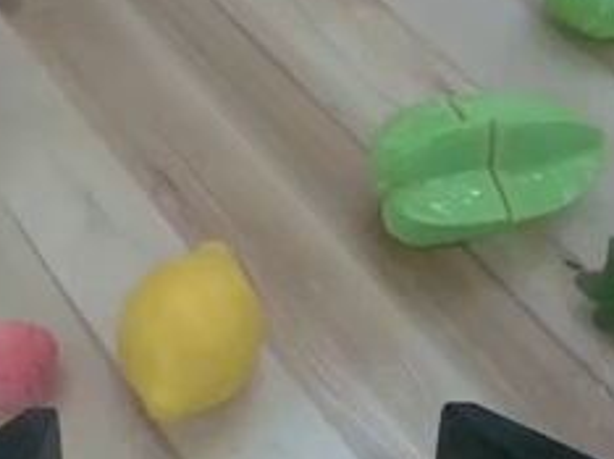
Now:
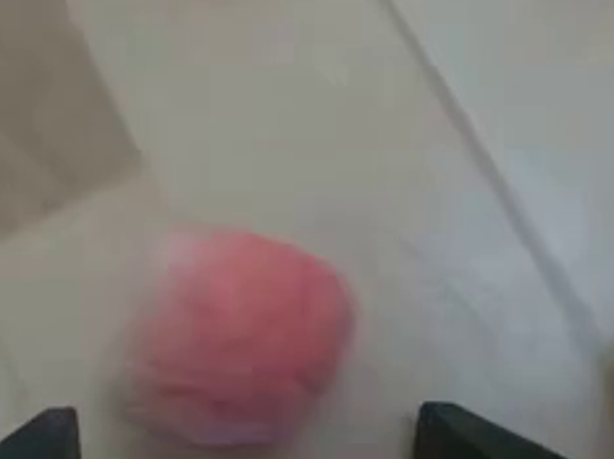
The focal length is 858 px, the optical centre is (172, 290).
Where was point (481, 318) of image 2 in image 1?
[62, 349]
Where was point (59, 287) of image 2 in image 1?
out of view
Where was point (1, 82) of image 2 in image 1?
out of view
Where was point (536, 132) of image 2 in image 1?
[82, 276]
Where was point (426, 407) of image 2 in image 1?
on the gripper
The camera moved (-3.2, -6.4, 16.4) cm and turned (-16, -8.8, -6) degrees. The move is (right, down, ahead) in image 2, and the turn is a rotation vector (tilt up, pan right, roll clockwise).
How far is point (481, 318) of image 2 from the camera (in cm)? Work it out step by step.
Same point in image 1: (62, 349)
Lens distortion: small
Corrected for the turn = (62, 349) rotated by (16, 8.8, 6) degrees = (201, 102)
Parallax in x = 201 - 481 = -280 px
Pixels from centre = 201 - 172 = 29 px
Depth = (focal length * move right - pixels from centre * move ahead) / parallax = (858 * (-3.2) - 29 * 16.4) / (-280) = (-2745.6 - 475.6) / (-280) = -3221.2 / (-280) = 11.5 cm
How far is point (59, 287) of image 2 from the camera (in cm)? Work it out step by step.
Same point in image 1: out of view, so can't triangulate
Depth: about 12.5 cm
